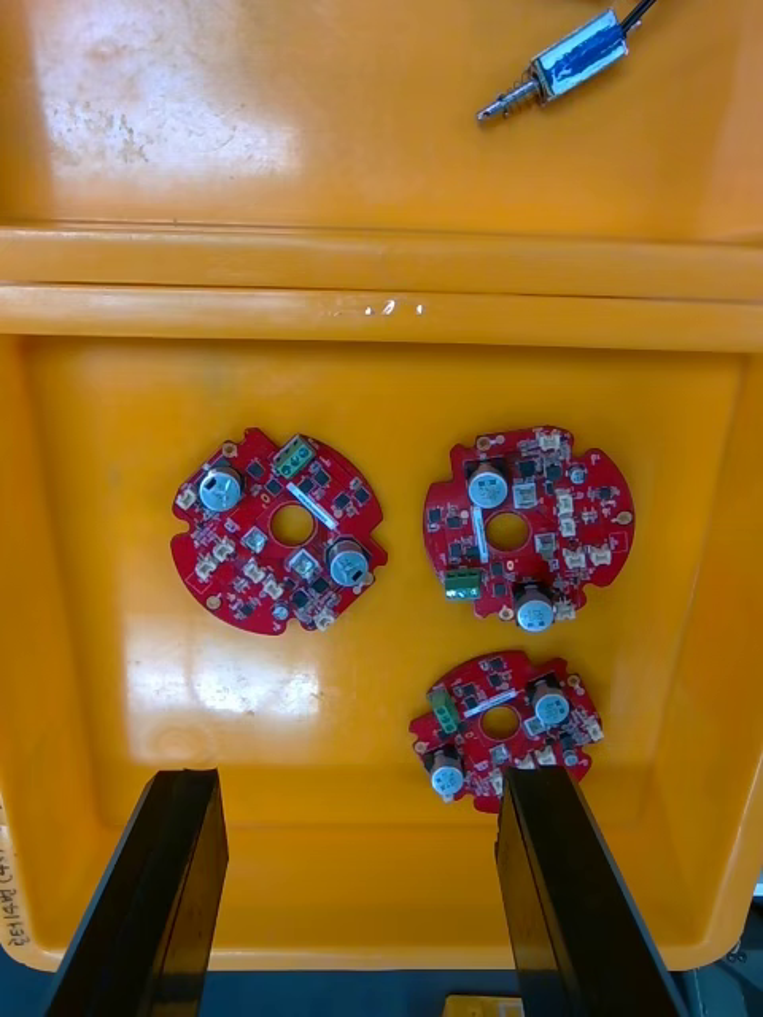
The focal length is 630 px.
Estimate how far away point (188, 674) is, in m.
0.31
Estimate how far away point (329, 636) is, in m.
0.30
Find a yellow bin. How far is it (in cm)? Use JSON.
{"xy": [175, 231], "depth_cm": 18.4}
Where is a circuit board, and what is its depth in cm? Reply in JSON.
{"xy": [229, 552], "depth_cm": 27.3}
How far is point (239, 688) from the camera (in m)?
0.31
